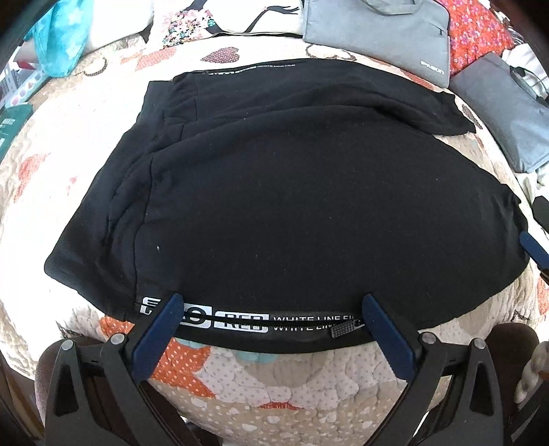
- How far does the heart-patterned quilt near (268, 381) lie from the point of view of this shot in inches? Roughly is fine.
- 4 inches
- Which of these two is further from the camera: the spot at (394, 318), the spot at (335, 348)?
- the spot at (335, 348)
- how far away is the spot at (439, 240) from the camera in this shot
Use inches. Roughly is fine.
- 5 inches
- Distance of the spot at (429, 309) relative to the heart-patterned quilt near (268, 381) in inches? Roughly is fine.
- 4 inches
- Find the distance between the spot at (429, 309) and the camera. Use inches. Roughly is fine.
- 4 inches
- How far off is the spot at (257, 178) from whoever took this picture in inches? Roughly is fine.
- 5 inches
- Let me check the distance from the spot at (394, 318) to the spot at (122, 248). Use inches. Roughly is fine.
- 6 inches
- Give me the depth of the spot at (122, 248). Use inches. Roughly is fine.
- 4 inches
